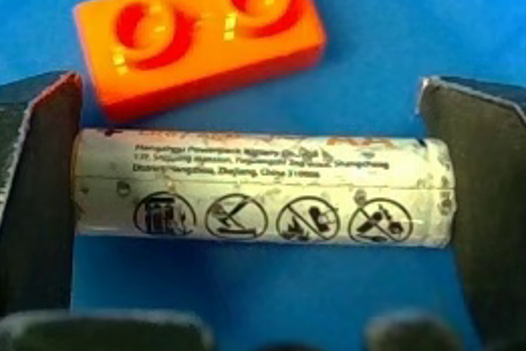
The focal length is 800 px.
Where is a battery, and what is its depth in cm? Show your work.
Pixel: (265, 188)
Edge pixels: (73, 183), (451, 193)
Apparent span = √((451 - 73)² + (193 - 183)²) = 378 px
Physical span ≈ 5.0 cm
Distance from the camera = focal length · physical span / apparent span = 800 · 5.0 / 378 = 10.6 cm
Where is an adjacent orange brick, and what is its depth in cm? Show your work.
Pixel: (200, 31)
Edge pixels: (85, 67), (314, 1)
Apparent span = √((314 - 85)² + (67 - 1)²) = 238 px
Physical span ≈ 3.2 cm
Distance from the camera = focal length · physical span / apparent span = 800 · 3.2 / 238 = 10.8 cm
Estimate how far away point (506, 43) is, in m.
0.111
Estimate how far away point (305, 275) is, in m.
0.104
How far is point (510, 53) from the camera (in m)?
0.110
